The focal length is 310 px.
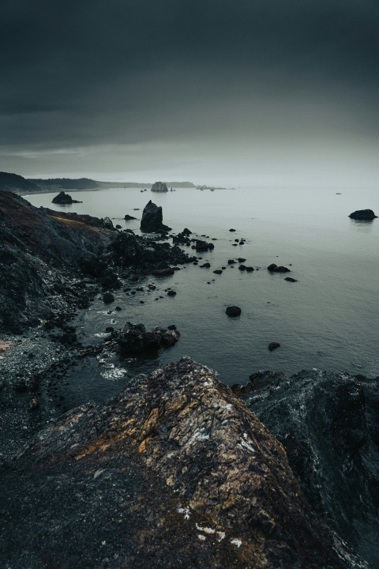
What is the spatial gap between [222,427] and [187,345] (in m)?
29.0

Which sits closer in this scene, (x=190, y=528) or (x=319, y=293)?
(x=190, y=528)

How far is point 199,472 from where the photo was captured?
13750 mm

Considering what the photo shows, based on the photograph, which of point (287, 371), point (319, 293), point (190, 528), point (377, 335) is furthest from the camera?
point (319, 293)

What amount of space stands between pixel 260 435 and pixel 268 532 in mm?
4830

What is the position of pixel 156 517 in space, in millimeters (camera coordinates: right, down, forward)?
(-1348, 9565, 12766)

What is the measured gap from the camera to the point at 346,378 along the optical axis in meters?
24.5

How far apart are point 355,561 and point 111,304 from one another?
1934 inches

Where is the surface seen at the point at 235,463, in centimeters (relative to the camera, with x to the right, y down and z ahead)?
(203, 784, 1361)

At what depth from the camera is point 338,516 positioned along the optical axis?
17547 millimetres

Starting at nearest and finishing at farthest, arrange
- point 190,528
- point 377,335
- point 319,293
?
point 190,528 < point 377,335 < point 319,293

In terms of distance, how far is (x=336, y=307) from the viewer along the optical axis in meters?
58.5

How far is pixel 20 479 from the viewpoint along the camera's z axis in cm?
1658

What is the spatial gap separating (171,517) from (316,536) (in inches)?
231

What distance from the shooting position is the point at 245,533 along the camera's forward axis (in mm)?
11617

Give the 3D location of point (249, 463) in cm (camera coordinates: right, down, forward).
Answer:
(265, 783, 1359)

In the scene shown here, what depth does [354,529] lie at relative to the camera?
59.7 feet

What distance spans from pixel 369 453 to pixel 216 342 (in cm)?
2442

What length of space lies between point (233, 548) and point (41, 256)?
6772cm

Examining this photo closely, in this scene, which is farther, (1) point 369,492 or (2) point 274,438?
(1) point 369,492

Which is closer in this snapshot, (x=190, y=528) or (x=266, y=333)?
(x=190, y=528)

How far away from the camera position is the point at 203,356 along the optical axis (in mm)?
41438

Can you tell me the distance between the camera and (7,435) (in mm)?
25797
